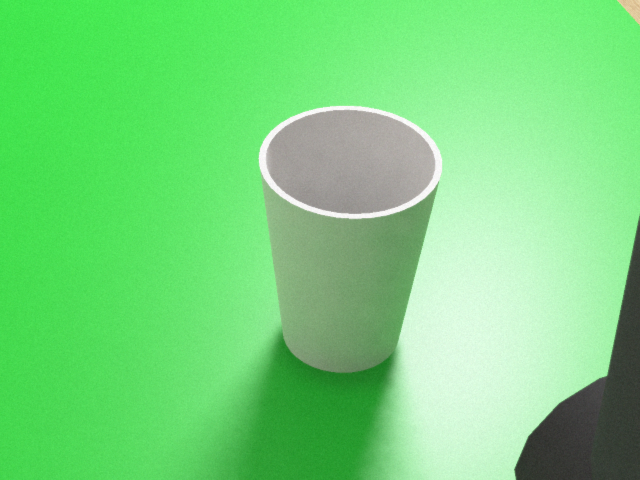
Q: Can you tell how far the cup seen at [342, 254] is from the camera (inches)?
A: 26.8 inches
Q: What depth would a depth sensor at the camera report for point [327, 268] (inches)?
A: 27.1 inches
Q: which is nearer, point [131, 248] or point [304, 233]
A: point [304, 233]
Q: does the camera sit more than 60 inches from point [314, 192]
A: no
